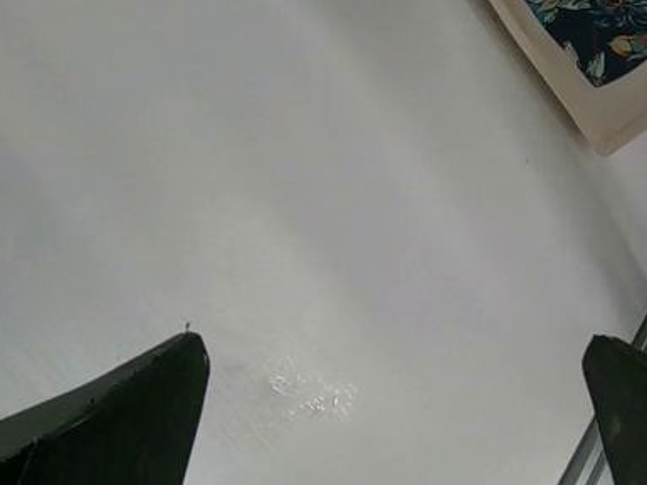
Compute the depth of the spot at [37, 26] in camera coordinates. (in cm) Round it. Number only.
32
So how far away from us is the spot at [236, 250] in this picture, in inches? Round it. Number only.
14
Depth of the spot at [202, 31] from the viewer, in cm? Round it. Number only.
37
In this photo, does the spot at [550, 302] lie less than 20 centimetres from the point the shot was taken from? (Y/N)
N
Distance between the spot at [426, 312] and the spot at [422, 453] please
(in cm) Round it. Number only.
9
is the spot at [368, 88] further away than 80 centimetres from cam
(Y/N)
N
